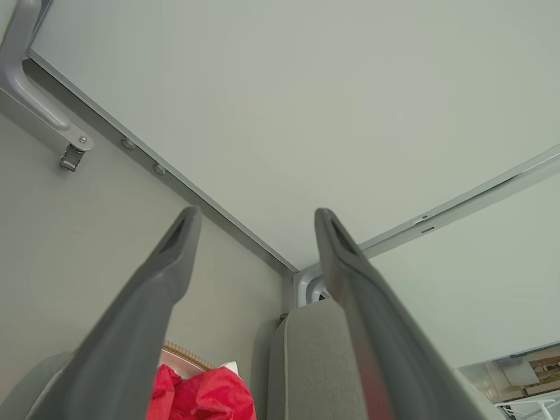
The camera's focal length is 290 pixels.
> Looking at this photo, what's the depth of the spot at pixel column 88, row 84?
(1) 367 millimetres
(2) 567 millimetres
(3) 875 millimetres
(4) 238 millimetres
2
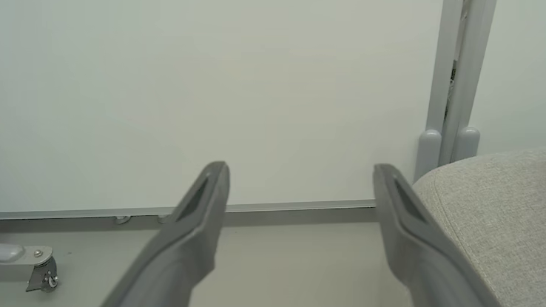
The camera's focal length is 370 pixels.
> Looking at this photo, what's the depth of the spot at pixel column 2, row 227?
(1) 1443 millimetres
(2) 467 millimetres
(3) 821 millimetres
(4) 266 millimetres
3
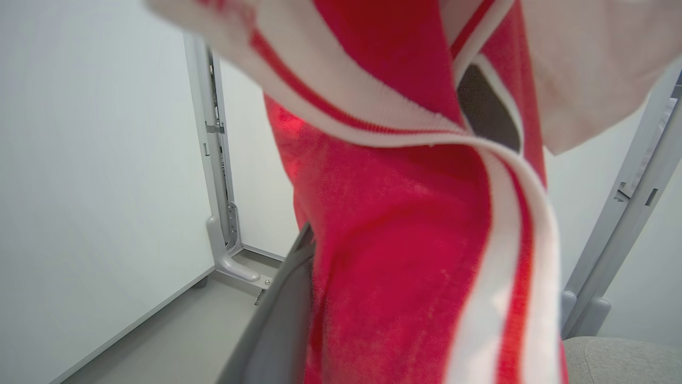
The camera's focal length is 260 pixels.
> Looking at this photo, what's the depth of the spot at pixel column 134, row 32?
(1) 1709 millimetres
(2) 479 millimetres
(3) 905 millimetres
2
